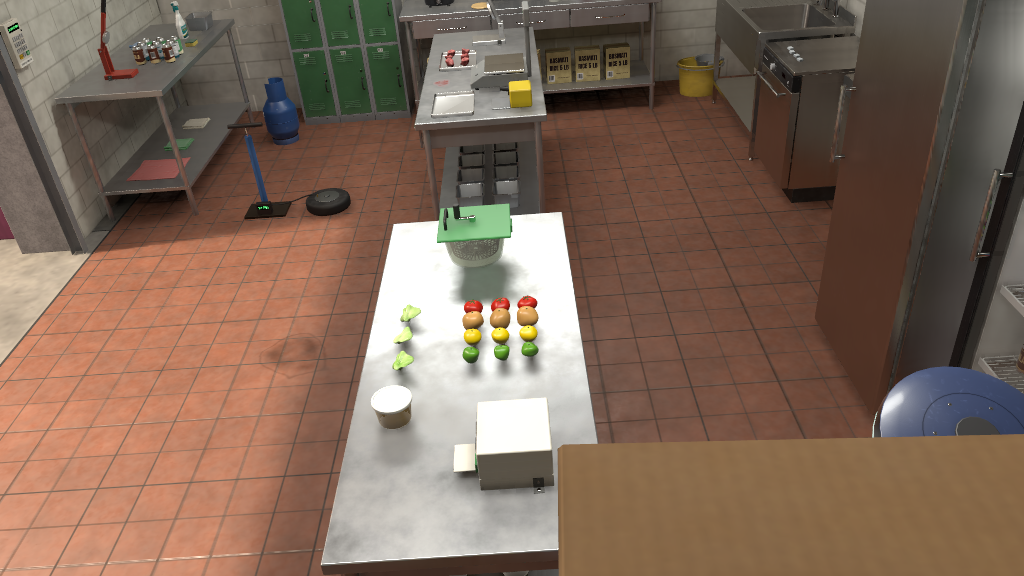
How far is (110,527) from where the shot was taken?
325.2 centimetres

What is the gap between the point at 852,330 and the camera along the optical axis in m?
3.557

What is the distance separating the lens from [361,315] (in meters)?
4.403

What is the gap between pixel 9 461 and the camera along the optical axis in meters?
3.620

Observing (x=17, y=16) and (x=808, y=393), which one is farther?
(x=17, y=16)

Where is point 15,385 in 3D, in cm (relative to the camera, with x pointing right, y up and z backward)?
(-250.6, -49.2, -409.0)

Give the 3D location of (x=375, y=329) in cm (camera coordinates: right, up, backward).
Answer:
(-45.7, -13.9, -271.6)

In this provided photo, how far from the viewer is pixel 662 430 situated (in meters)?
3.497

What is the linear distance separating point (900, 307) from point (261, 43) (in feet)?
18.725

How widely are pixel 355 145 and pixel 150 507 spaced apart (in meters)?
3.720

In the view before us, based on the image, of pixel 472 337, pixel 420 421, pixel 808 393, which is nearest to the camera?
pixel 420 421

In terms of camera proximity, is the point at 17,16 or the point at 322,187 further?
the point at 322,187

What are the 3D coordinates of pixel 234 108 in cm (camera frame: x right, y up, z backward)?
(-229.5, 148.4, -670.0)

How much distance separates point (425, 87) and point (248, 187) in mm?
1877

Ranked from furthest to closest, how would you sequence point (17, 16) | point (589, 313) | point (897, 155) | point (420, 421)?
point (17, 16) → point (589, 313) → point (897, 155) → point (420, 421)

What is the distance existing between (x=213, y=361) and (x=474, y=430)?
235.3 centimetres

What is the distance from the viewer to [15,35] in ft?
15.496

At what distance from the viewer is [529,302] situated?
2703 millimetres

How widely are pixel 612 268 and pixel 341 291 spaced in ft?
5.092

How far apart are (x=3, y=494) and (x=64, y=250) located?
2262 mm

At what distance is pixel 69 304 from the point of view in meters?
4.710

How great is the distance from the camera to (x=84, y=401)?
3.943 m
